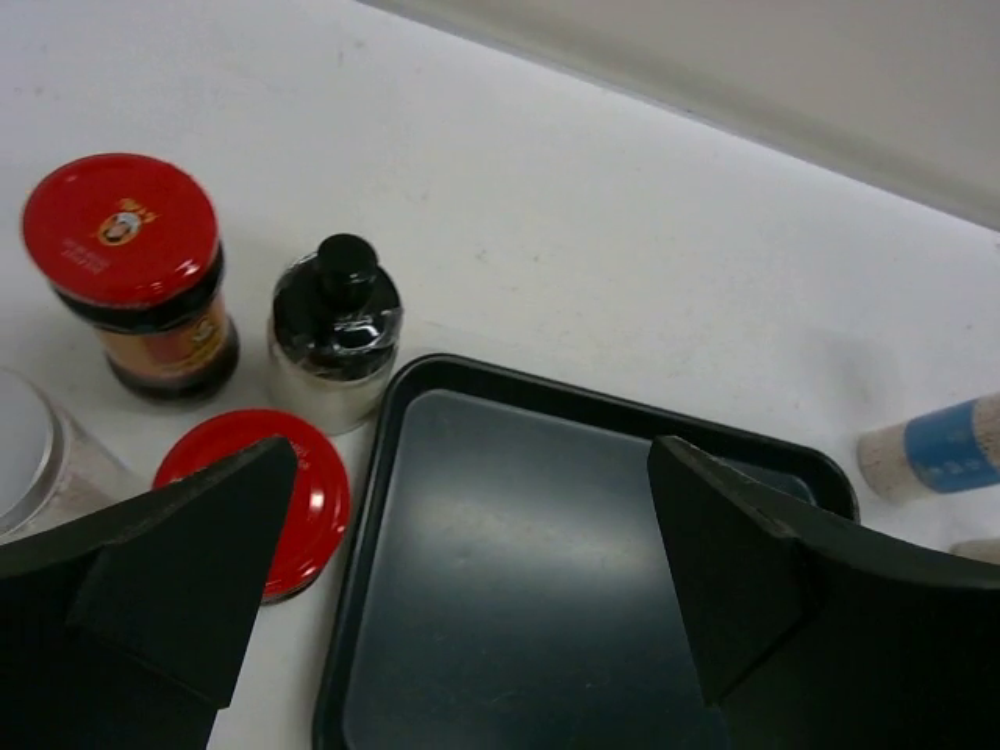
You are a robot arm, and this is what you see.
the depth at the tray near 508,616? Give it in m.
approx. 0.353 m
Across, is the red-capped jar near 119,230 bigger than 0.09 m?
nope
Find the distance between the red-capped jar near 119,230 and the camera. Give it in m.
approx. 0.225 m
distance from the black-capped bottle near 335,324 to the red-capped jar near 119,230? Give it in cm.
approx. 8.6 cm
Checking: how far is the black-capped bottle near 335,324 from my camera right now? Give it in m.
approx. 0.260 m
